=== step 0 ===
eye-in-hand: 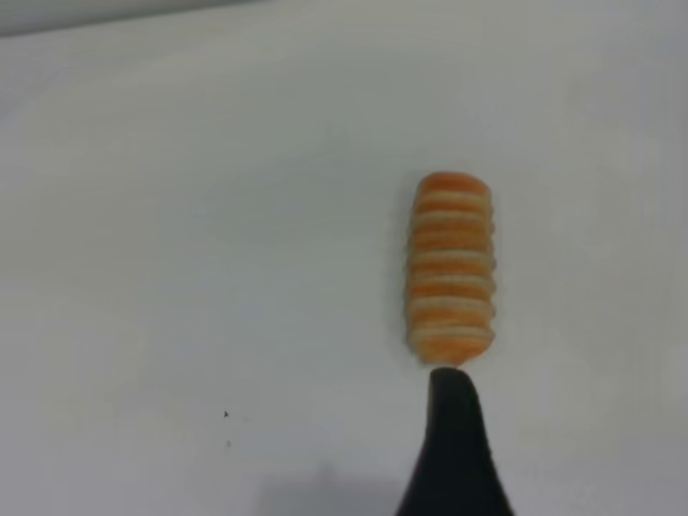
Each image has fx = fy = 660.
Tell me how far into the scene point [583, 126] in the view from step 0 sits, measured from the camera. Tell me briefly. Maybe 55.2 centimetres.
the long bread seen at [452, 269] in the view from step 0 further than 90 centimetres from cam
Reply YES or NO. NO
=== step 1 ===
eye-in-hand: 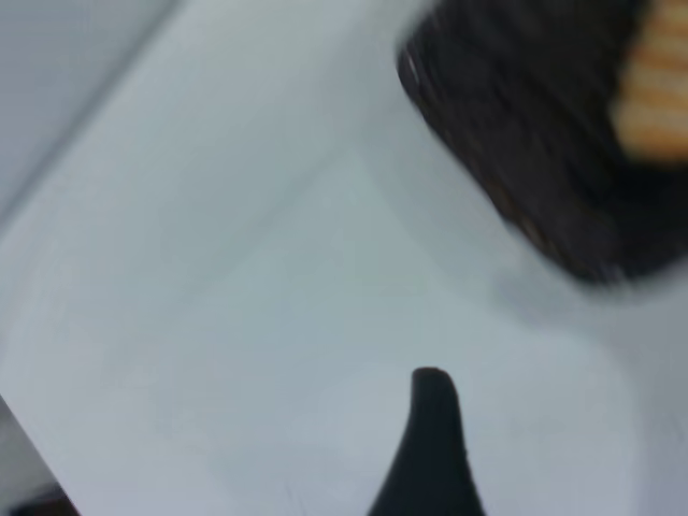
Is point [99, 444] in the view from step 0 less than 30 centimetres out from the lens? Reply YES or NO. NO
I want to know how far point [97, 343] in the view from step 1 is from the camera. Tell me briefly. Looks like 61.0 centimetres.
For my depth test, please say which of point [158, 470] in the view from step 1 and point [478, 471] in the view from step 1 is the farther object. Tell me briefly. Point [158, 470] in the view from step 1 is the more distant one.
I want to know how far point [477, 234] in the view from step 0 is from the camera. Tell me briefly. Point [477, 234] in the view from step 0 sits about 48.3 centimetres away.
